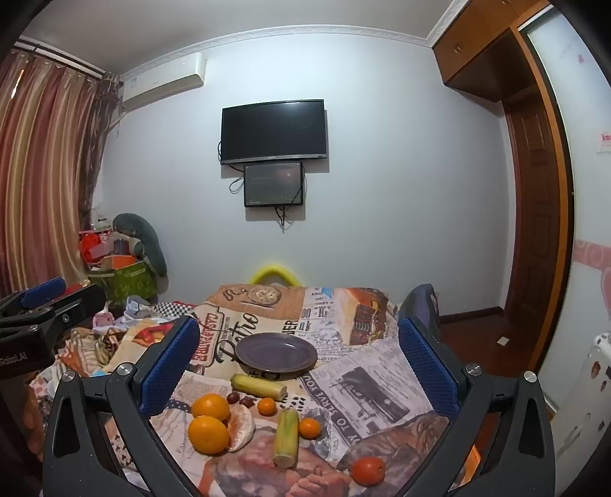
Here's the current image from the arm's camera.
(1) What depth does the camera see the surface at (194, 259) at? (Unit: meters) Return JSON.
Solution: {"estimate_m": 1.7}
(2) The surface at (384, 401) closer than the surface at (331, 353)? Return JSON.
Solution: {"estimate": true}
(3) If you stretched a string from the surface at (331, 353) straight to the surface at (194, 259), how long would it be? (Unit: meters) Return JSON.
Solution: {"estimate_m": 1.4}
(4) What is the depth value of the surface at (162, 167)? (Unit: meters) Return JSON.
Solution: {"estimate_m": 1.6}
(5) Could you check which is nearer to the camera, the surface at (403, 329) or the surface at (489, 249)? Return JSON.
Solution: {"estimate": "surface at (403, 329)"}
